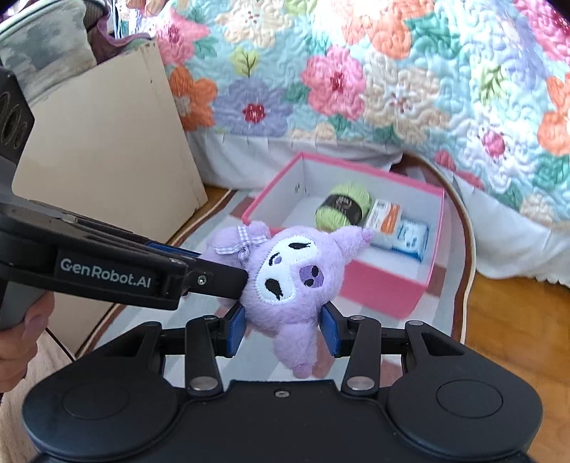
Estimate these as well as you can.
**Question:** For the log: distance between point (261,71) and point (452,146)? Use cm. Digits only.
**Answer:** 36.2

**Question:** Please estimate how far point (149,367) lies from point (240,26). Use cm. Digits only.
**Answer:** 55.4

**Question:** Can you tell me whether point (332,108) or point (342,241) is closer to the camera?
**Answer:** point (342,241)

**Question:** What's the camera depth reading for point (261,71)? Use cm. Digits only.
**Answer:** 42.1

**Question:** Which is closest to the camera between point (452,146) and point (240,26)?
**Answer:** point (452,146)

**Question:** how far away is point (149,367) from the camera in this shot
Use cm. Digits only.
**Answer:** 6.2

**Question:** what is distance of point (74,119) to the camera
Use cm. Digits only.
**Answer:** 26.4

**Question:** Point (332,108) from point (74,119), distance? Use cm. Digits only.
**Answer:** 44.6

